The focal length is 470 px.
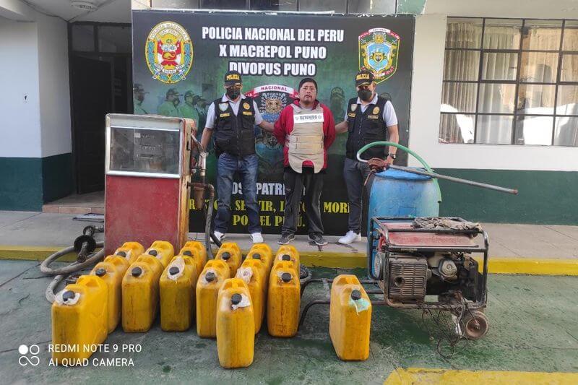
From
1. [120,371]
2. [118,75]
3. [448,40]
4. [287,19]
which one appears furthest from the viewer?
[118,75]

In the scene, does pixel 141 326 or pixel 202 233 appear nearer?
pixel 141 326

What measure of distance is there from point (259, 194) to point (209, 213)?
1475 millimetres

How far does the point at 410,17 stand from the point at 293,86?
5.77 ft

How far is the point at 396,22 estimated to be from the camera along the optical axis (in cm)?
613

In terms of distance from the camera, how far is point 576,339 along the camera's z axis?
12.9 feet

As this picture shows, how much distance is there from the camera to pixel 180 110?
632cm

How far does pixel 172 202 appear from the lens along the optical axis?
4941 millimetres

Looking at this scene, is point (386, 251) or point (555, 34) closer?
point (386, 251)

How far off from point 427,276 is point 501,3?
4889 millimetres

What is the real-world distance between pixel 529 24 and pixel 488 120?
5.22ft

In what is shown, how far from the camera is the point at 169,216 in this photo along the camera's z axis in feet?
16.3

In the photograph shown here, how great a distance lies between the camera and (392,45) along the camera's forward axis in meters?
6.17

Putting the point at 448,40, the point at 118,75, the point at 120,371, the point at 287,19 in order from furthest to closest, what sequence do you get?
1. the point at 118,75
2. the point at 448,40
3. the point at 287,19
4. the point at 120,371

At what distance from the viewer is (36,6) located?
7.37 m

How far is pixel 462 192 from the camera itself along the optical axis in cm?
745

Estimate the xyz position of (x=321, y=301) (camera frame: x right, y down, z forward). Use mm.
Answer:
(273, 907, 3902)

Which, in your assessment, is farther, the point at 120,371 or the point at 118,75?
the point at 118,75

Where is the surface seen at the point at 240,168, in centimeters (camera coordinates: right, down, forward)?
(-62, -31, 608)

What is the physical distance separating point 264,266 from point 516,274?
3.31 metres

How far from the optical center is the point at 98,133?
30.4 feet

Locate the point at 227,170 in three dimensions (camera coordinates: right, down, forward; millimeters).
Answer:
(-793, -287, 6027)

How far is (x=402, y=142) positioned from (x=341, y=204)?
116 centimetres
